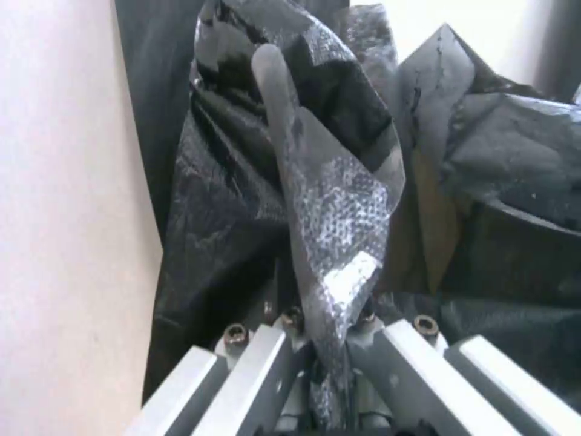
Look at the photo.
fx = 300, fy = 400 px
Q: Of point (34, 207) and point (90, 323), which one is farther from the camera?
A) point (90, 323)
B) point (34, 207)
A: A)
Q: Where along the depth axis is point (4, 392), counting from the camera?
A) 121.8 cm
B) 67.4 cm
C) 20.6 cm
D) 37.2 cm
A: D)
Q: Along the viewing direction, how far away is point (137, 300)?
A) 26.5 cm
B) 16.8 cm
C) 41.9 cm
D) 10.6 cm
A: C)
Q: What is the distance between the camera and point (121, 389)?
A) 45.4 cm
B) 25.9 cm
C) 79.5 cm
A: A)
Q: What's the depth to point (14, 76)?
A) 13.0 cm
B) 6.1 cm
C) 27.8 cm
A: C)
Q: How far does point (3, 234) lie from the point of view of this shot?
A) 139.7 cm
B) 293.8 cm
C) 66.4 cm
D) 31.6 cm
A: D)
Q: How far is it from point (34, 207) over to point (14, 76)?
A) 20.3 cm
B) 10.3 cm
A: B)
